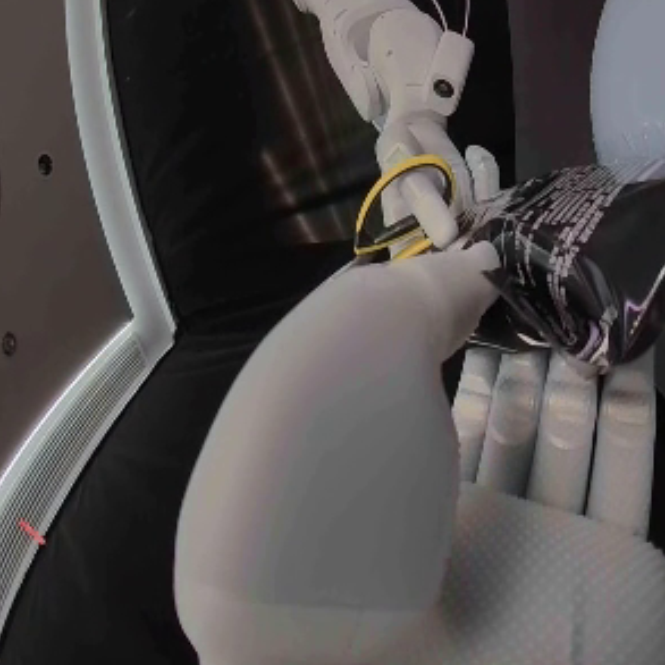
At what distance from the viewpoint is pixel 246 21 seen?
0.912 m

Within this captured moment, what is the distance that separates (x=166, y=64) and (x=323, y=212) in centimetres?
81.8

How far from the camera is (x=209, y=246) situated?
1326 millimetres

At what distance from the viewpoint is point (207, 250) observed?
1336mm

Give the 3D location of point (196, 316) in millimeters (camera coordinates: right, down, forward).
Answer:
(-684, -62, 1504)

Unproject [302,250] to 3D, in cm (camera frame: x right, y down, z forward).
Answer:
(-12.7, -27.1, 128.4)

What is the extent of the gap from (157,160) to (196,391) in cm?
77.9

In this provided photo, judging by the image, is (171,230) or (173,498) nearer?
(173,498)

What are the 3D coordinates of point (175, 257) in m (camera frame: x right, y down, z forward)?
(-0.737, -0.270, 1.366)

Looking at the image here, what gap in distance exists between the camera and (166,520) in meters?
0.752

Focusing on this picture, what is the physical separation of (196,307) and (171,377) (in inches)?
12.48

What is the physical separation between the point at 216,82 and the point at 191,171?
0.300 m

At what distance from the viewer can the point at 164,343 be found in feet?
4.823

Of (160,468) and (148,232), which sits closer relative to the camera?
(160,468)

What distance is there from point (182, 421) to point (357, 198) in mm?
917

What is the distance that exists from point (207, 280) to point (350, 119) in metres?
0.846

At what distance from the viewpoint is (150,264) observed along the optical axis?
4.439 feet

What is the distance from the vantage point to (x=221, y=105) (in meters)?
1.072

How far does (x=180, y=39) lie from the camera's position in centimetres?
95.9

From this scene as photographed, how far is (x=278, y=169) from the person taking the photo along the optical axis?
1153 millimetres

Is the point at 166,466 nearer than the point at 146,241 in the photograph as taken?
Yes
